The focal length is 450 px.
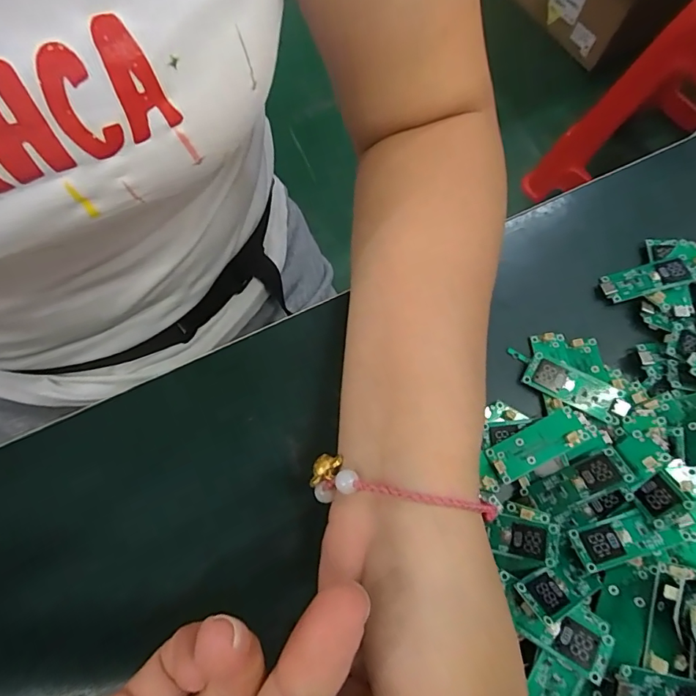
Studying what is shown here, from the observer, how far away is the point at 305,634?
106 millimetres

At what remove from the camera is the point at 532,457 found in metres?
0.222

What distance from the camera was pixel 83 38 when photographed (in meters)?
0.121

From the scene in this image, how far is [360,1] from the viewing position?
0.178 meters

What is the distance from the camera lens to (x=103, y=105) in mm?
131

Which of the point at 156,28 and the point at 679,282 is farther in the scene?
the point at 679,282

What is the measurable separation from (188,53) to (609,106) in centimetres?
106.2

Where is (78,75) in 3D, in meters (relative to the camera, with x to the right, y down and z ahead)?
(-0.074, -0.075, 0.125)

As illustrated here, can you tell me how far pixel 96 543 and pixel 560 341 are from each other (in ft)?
0.857

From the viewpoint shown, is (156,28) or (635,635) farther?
(635,635)

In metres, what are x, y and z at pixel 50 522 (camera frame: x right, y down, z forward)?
(-0.145, 0.085, 0.221)

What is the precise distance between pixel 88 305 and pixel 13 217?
11.6 cm

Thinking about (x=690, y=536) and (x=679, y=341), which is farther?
(x=679, y=341)

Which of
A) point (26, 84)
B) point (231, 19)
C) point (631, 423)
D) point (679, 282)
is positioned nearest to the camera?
point (26, 84)

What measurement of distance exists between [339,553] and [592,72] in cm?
158.8

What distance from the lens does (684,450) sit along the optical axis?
0.710 feet

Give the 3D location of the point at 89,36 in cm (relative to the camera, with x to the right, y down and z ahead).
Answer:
(-6.9, -8.3, 12.2)

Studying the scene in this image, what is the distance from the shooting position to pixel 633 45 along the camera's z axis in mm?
1159

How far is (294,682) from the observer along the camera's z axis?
0.344 feet

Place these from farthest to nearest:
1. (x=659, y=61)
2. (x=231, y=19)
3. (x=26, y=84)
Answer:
1. (x=659, y=61)
2. (x=231, y=19)
3. (x=26, y=84)

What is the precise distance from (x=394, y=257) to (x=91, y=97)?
0.382ft

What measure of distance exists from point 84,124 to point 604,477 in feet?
0.790

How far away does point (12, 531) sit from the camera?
21.9 centimetres
